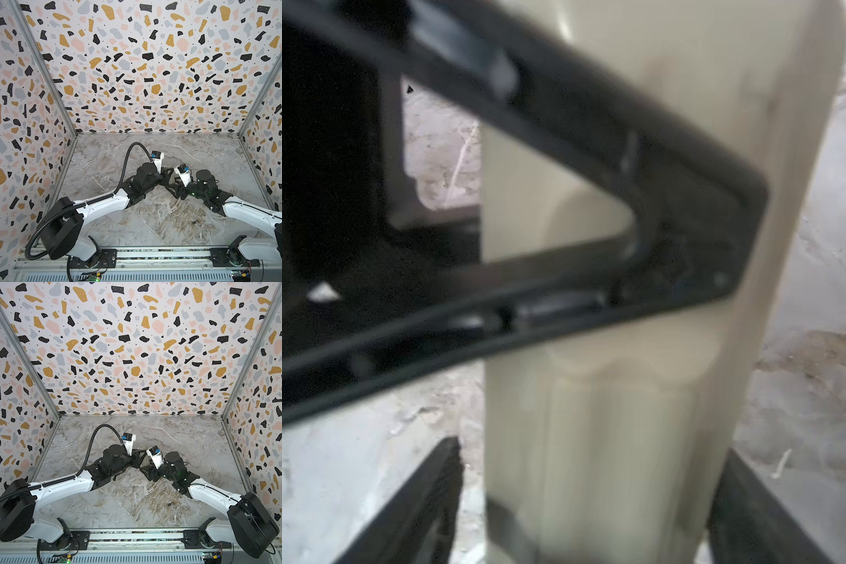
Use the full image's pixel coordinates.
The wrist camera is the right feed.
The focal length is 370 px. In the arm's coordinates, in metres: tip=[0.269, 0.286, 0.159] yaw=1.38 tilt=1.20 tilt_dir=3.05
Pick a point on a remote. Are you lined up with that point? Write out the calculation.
Remote: at (668, 59)
Going straight down, the gripper lands at: (641, 526)
Offset right in the image ~ 0.030 m
Offset up in the image ~ 0.018 m
Image right, in the arm's axes = (cos(yaw), sin(yaw)) = (cos(1.38), sin(1.38)) = (0.190, 0.982)
Image up, in the arm's axes = (-sin(yaw), cos(yaw)) = (-0.982, 0.190)
Move = offset right * image right + offset up * image up = 0.030 * (0.190, 0.982) + 0.018 * (-0.982, 0.190) = (-0.012, 0.033) m
New position = tip + move = (0.269, 0.286) + (-0.012, 0.033) = (0.257, 0.319) m
Distance to move = sqrt((-0.012)**2 + 0.033**2) = 0.035 m
Lined up (within 0.02 m)? 0.035 >= 0.02, so no
